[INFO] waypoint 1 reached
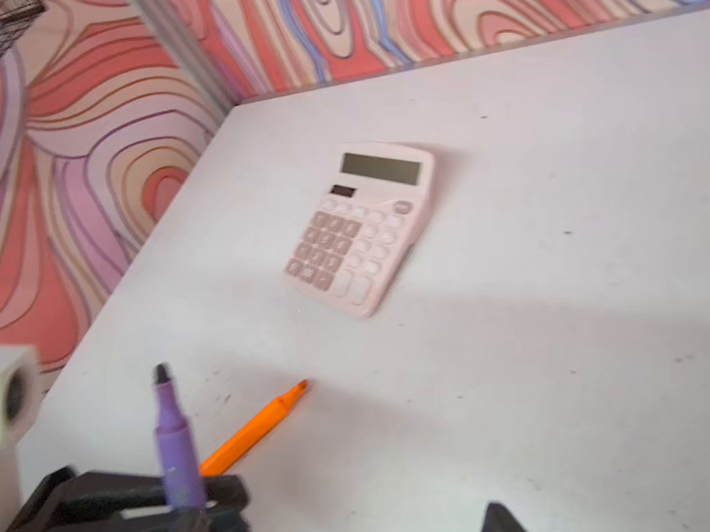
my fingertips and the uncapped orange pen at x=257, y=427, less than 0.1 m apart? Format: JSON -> {"estimate": false}
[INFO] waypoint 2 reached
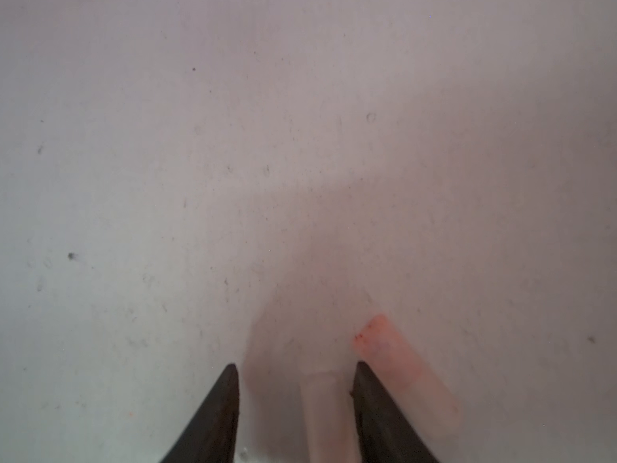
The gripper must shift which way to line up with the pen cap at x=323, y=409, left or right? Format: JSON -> {"estimate": "right"}
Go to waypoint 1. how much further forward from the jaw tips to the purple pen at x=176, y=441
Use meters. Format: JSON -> {"estimate_m": 0.078}
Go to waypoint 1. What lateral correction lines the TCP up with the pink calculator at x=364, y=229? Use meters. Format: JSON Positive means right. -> {"right_m": 0.029}
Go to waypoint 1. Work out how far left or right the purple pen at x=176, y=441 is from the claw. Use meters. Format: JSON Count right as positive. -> {"right_m": -0.064}
